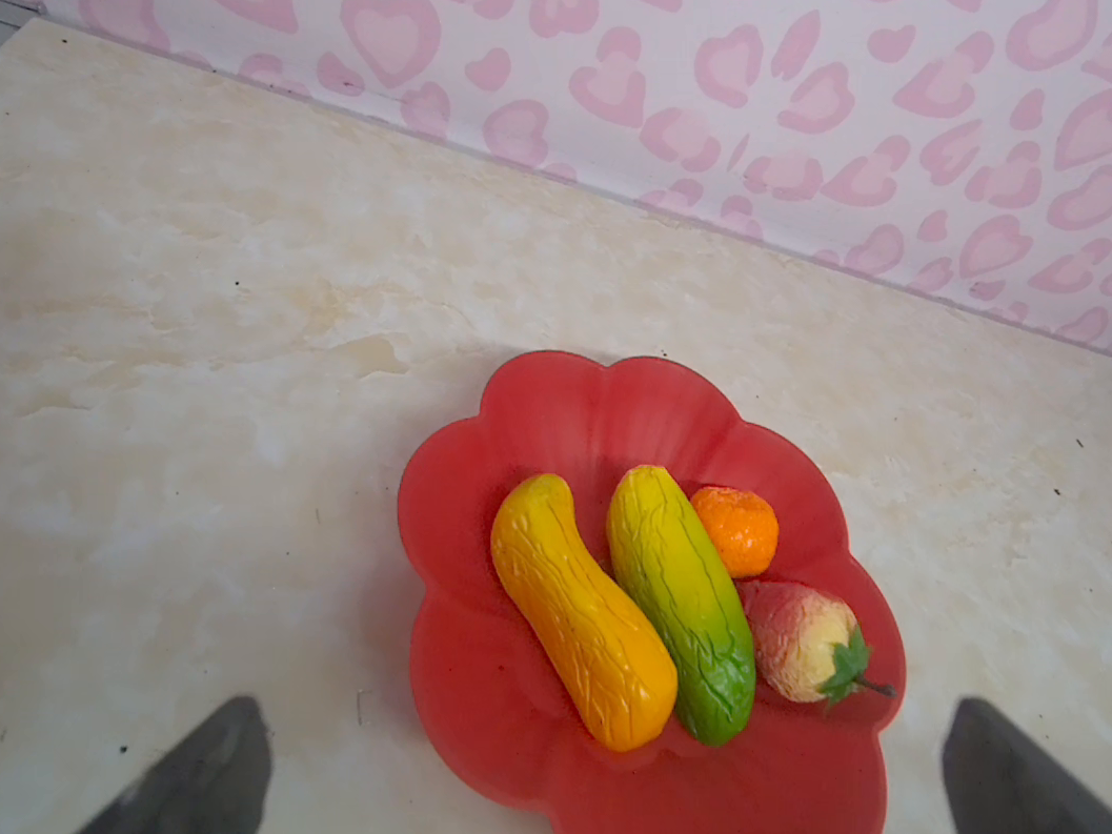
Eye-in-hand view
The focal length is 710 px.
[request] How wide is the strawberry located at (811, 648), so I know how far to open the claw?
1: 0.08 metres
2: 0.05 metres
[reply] 2: 0.05 metres
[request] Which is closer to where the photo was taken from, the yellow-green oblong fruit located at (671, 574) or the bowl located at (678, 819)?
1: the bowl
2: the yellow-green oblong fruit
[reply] 1: the bowl
